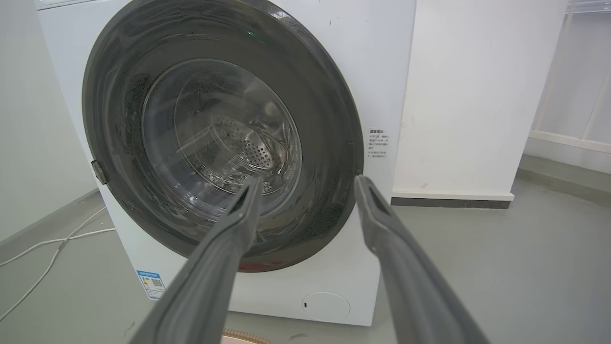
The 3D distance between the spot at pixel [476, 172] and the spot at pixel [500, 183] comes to 11.8cm.
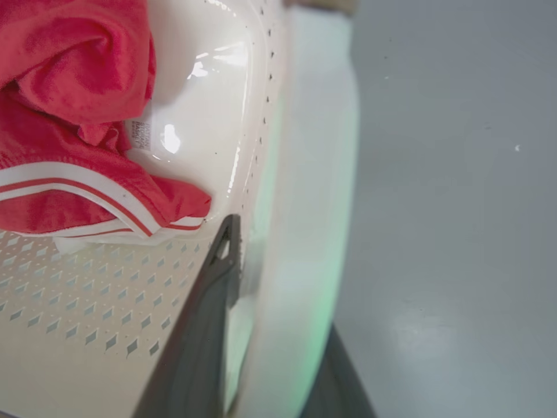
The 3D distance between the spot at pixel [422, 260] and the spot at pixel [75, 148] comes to 26.6cm.
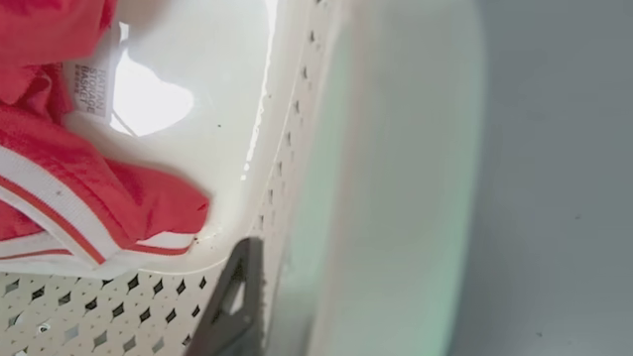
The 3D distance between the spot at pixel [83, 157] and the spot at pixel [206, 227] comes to 6.8cm.
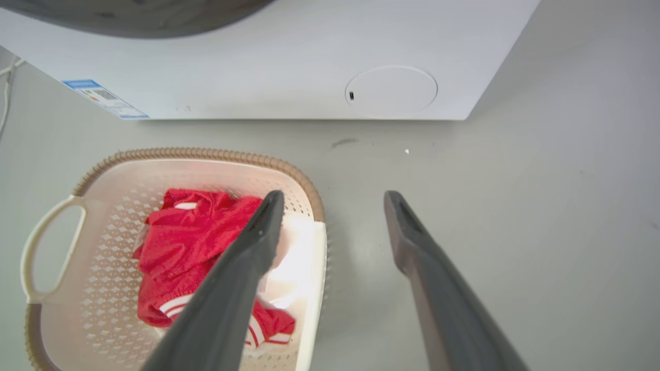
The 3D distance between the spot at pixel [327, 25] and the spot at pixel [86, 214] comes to 35.8cm.
